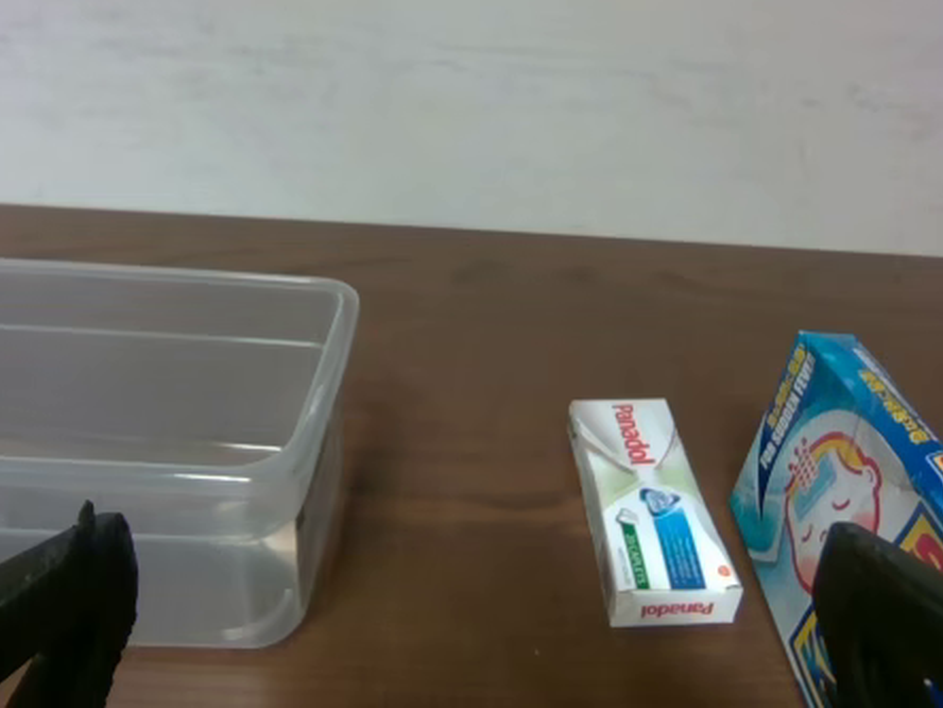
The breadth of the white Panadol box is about 5 centimetres.
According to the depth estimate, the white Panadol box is 27 centimetres from the camera.
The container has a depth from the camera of 34 centimetres.
